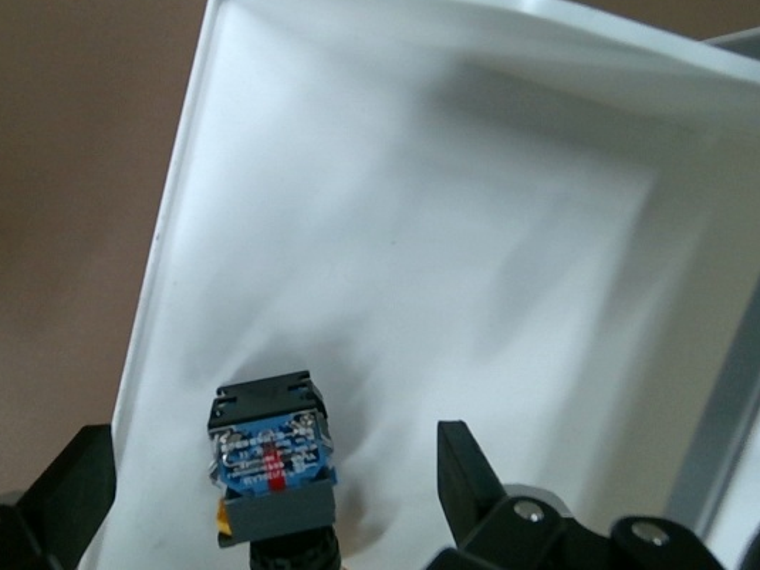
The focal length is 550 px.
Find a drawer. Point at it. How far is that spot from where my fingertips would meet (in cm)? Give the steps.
Where the fingertips would meet: at (275, 431), depth ≈ 16.4 cm
Drawer: at (424, 201), depth ≈ 19.3 cm
Ahead = object depth - fingertip depth = 19.3 - 16.4 = 2.9 cm
Right of the fingertips ≈ 5.0 cm
Down from the fingertips ≈ -7.0 cm
Straight-line distance = √(ahead² + right² + down²) = √(2.9² + 5.0² + (-7.0)²) = 9.1 cm
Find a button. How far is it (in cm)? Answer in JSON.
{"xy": [273, 455], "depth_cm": 17.3}
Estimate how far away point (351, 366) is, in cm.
20.3
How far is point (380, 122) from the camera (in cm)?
18.8
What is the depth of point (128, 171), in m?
0.382
